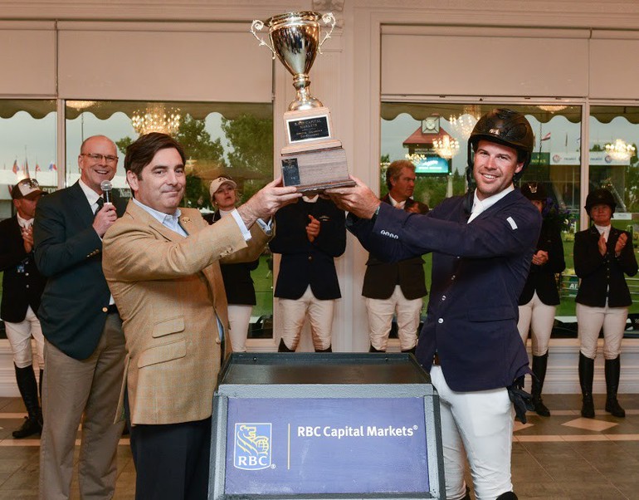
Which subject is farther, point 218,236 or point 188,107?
point 188,107

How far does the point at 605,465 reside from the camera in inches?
185

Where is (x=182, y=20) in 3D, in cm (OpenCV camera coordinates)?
(-116, -195, 639)

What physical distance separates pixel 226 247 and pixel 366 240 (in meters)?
0.58

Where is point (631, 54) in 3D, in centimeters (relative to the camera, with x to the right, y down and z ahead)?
(279, -174, 670)

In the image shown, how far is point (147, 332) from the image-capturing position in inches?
95.3

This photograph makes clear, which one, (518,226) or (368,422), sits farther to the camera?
(518,226)

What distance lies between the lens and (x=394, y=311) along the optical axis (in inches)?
244

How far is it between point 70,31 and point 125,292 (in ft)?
15.2

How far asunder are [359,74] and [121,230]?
4340 millimetres

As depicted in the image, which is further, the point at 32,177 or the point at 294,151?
the point at 32,177

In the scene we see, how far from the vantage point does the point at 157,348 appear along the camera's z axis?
2.39 m

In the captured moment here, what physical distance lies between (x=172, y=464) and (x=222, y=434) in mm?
609

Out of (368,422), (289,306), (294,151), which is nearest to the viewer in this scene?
(368,422)

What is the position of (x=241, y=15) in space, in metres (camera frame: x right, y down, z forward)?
(-0.66, -1.98, 6.35)

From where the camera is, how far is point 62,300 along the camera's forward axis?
357 centimetres

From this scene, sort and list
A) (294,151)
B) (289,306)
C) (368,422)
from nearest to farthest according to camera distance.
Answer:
1. (368,422)
2. (294,151)
3. (289,306)

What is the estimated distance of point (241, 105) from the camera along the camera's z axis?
6.54 meters

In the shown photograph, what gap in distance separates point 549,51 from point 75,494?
522 centimetres

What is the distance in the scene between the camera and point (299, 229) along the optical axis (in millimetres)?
5816

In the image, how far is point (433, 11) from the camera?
254 inches

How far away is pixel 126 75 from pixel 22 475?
136 inches

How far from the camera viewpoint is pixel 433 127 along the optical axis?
6766 millimetres
